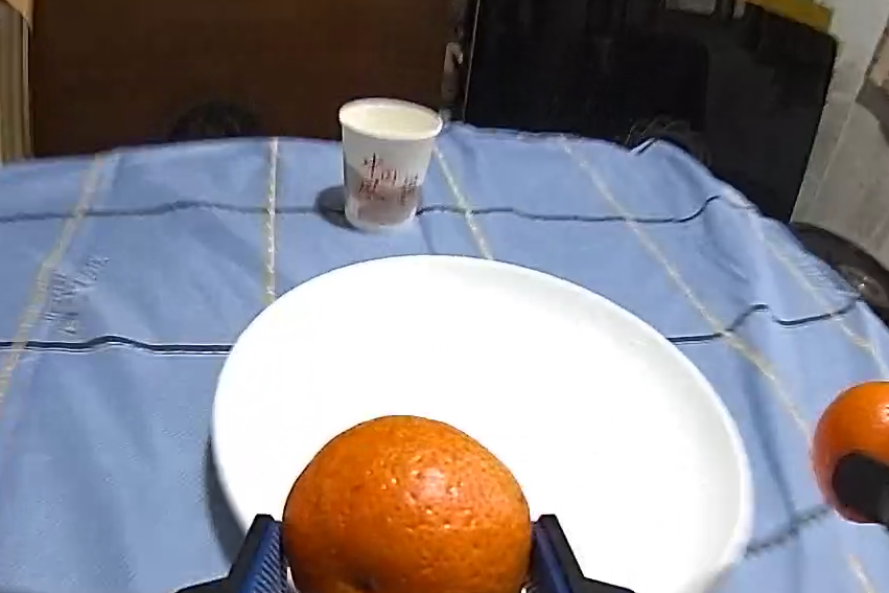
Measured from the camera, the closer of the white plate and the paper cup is the white plate.
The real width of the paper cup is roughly six centimetres.
